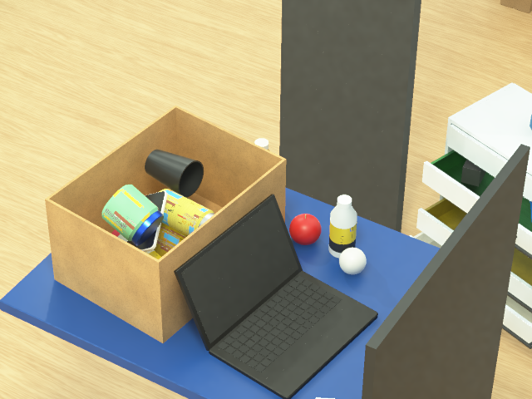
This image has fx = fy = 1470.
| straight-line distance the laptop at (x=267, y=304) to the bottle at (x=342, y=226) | 0.23 m |
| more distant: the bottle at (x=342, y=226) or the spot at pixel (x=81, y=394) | the spot at pixel (x=81, y=394) |
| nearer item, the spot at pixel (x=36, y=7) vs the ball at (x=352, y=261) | the ball at (x=352, y=261) |
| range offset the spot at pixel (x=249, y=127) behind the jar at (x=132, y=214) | 1.96 m |
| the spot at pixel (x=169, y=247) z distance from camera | 3.00 m |
